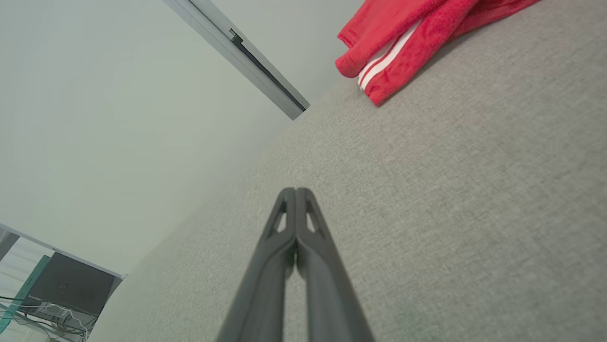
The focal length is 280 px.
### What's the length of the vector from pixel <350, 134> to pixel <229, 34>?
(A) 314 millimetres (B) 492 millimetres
B

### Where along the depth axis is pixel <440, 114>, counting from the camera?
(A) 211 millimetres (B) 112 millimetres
A

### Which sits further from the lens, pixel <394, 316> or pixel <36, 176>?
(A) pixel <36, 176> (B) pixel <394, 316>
A

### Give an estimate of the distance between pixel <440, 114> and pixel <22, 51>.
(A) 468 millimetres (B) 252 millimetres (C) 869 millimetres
C

